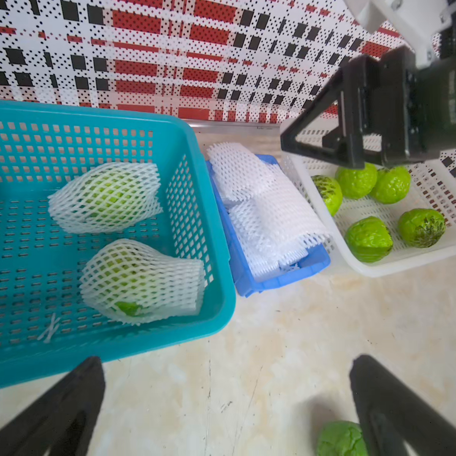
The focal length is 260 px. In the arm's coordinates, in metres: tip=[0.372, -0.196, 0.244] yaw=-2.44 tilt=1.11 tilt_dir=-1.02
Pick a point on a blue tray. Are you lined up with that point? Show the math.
Blue tray: pixel (317, 260)
Going straight down, the gripper lands at: (166, 403)
Gap right in the image ~ 0.189 m
Gap up in the image ~ 0.161 m
Image right, in the arm's axes = (cos(yaw), sin(yaw)) = (cos(-2.44), sin(-2.44)) = (-0.764, -0.645)
Image up, in the arm's axes = (-sin(yaw), cos(yaw)) = (0.645, -0.764)
Move = gap right * image right + gap up * image up = 0.189 * (-0.764, -0.645) + 0.161 * (0.645, -0.764) = (-0.041, -0.245) m
New position = tip + move = (0.372, -0.196) + (-0.041, -0.245) = (0.331, -0.441) m
Distance to move = sqrt((-0.041)**2 + (-0.245)**2) = 0.248 m
Lined up (within 0.02 m)? 0.248 >= 0.02, so no
